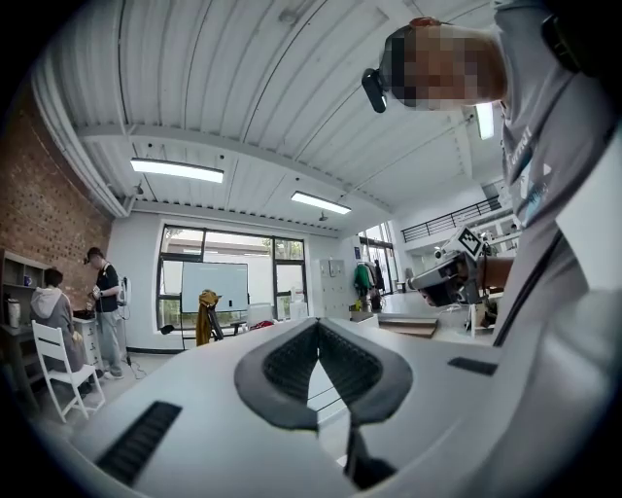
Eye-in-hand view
Query: Along the viewing direction, how far away is pixel (314, 279)?
Result: Roughly 12.1 ft.
Query: Nearer to camera: pixel (325, 231), or pixel (177, 241)?
Result: That would be pixel (177, 241).
Query: is the camera less than 1.6 ft away from pixel (210, 136)
Answer yes or no.
Result: No.
Query: Distance of pixel (199, 154) from the lens?
Result: Maybe 4.6 ft.
Query: distance between pixel (314, 279) and pixel (331, 263)?
Result: They're about 2.1 ft apart.
Query: Tell me the distance from the camera to pixel (307, 290).
Result: About 12.8 ft.
Query: Give me the range from the camera to pixel (331, 263).
Result: Roughly 12.5 ft from the viewpoint.
